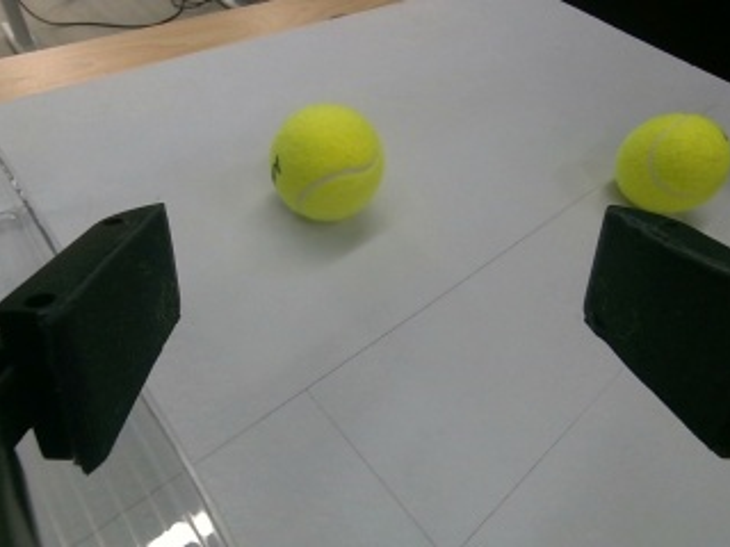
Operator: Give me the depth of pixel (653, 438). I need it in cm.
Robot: about 24.3 cm
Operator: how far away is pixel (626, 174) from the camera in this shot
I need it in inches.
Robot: about 13.4 in
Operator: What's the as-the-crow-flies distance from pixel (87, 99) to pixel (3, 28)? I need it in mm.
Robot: about 1794 mm
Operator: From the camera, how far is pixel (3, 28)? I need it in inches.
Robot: about 64.4 in
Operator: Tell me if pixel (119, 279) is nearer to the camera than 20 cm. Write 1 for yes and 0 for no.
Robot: 1
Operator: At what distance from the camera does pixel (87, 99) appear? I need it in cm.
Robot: about 34.9 cm
